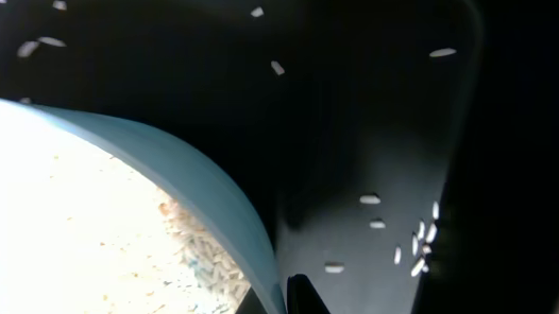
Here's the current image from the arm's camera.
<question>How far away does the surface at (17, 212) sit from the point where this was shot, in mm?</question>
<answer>110 millimetres</answer>
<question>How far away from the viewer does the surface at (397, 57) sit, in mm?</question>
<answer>97 millimetres</answer>
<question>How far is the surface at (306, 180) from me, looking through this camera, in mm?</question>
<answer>107 millimetres</answer>
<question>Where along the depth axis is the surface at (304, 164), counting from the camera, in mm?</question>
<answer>106 millimetres</answer>
